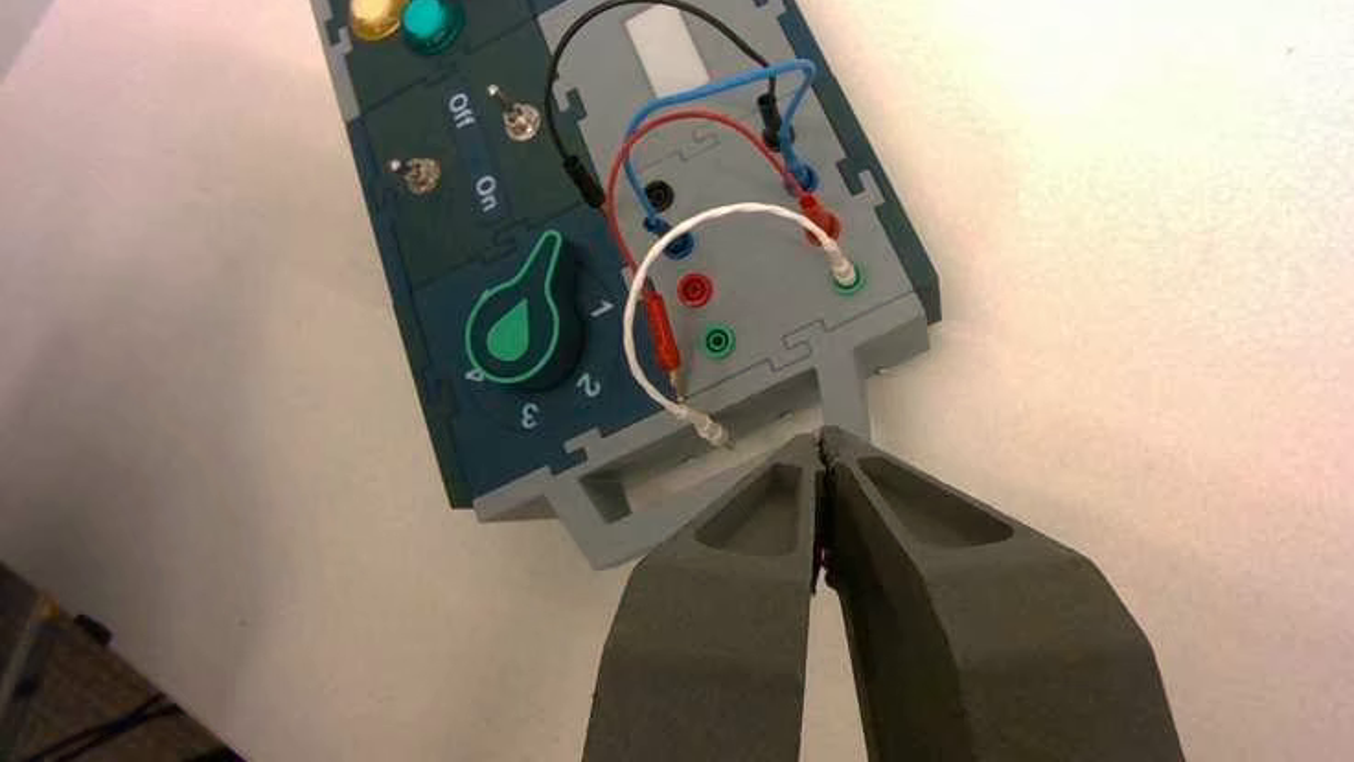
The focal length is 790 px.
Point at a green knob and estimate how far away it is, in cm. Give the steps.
Position in the image: (523, 321)
Edge pixels: (482, 376), (575, 283)
Apparent size = √((575 - 482)² + (376 - 283)²) = 132 px
True size ≈ 5.2 cm
Distance from the camera = focal length × true size / apparent size = 790 × 5.2 / 132 = 31.1 cm
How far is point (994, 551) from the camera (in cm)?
8.7
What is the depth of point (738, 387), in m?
0.31
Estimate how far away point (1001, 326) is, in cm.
36.8
